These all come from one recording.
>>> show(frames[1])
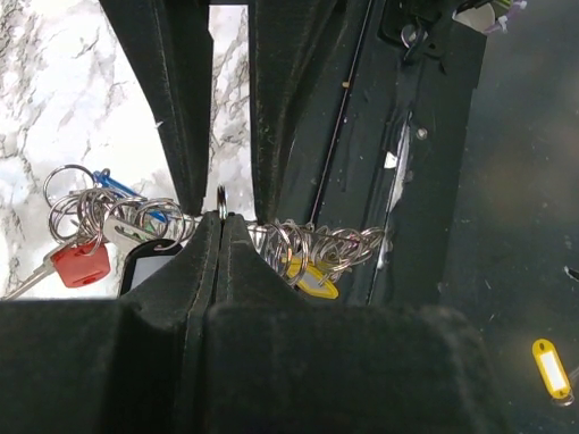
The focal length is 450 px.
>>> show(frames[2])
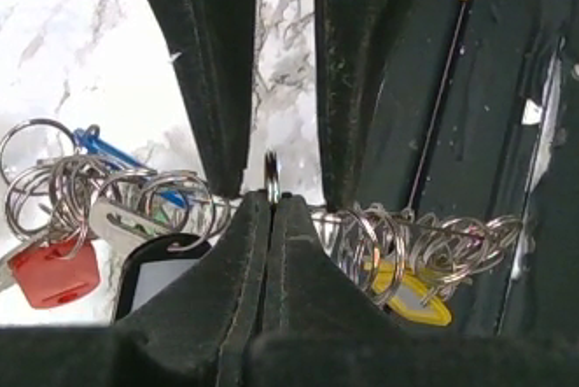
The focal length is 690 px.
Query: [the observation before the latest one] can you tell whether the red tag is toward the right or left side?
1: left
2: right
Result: 1
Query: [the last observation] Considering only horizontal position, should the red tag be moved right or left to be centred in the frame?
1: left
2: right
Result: 2
